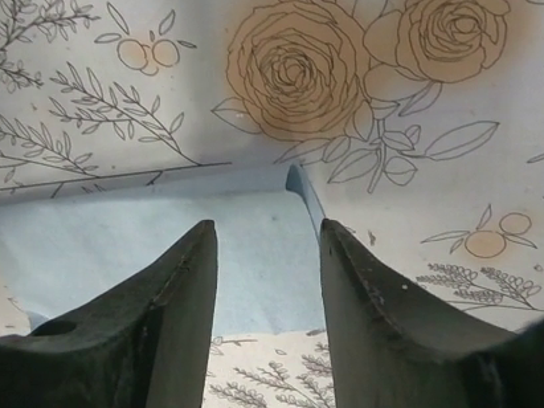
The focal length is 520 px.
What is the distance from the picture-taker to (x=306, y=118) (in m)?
0.148

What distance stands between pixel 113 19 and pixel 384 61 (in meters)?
0.077

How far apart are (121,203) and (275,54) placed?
0.080m

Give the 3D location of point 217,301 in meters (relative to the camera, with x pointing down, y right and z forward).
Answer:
(0.036, -0.021, 0.199)

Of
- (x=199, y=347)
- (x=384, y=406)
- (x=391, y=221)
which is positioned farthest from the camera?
(x=391, y=221)

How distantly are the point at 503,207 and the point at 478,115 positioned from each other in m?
0.031

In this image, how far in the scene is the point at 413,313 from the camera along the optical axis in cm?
8.2

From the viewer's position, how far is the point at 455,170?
147mm

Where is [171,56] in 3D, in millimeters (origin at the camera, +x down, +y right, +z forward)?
(-42, -29, 146)

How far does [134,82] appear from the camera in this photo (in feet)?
0.505

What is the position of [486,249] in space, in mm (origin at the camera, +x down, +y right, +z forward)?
(14, 66, 160)

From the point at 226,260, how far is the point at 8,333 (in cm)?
12.8

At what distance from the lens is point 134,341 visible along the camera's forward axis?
7.0 cm

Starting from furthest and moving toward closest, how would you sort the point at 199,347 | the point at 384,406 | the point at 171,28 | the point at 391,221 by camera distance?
the point at 391,221 → the point at 171,28 → the point at 199,347 → the point at 384,406

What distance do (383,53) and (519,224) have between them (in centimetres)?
6.6

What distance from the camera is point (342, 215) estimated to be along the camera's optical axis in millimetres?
165

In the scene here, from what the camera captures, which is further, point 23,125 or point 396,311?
point 23,125

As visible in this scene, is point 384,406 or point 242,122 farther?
point 242,122

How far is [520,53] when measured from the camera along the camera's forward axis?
0.125 meters

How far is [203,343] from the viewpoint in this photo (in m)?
0.122

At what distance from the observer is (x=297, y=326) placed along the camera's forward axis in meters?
0.197

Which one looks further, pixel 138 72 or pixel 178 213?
pixel 178 213

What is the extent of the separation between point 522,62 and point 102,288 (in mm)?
169
